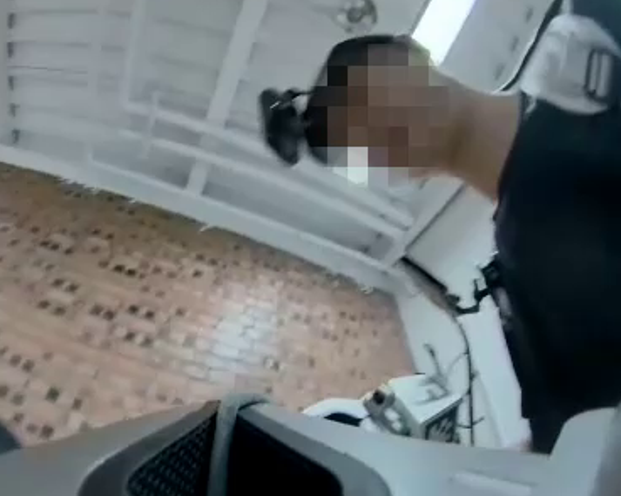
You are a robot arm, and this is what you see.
Order point (x=78, y=415) and point (x=127, y=144) by distance to the camera: which is closest? Reply in plain English. -> That's point (x=78, y=415).
distance from camera to point (x=58, y=191) in inches? Roughly is fine. Reply in plain English. -> The camera is 39 inches from point (x=58, y=191).
I'd like the distance from the camera to point (x=162, y=83). Give it in inches. Roughly is fine. Reply in plain English. -> Approximately 52 inches.
